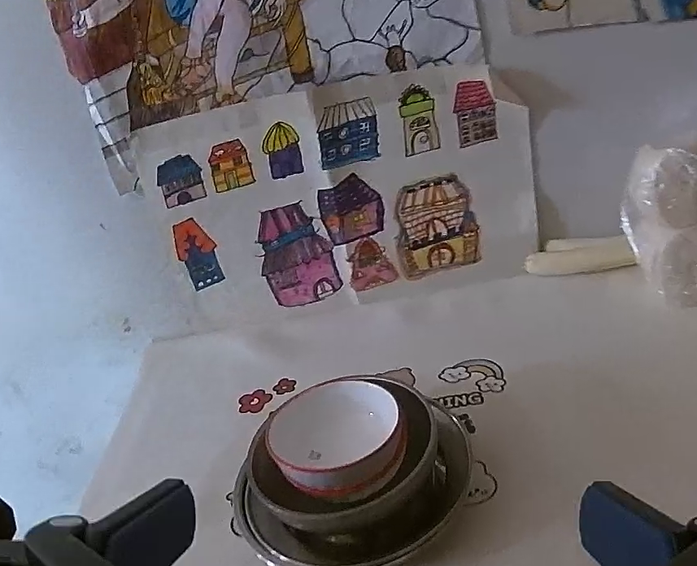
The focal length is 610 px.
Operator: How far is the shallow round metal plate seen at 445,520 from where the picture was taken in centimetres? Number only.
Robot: 34.0
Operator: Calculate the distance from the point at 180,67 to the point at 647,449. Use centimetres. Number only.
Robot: 51.1
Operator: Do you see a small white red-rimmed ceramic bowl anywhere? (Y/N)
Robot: Y
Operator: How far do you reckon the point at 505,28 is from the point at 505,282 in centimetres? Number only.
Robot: 25.5
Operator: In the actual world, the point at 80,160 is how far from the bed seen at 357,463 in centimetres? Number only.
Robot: not visible
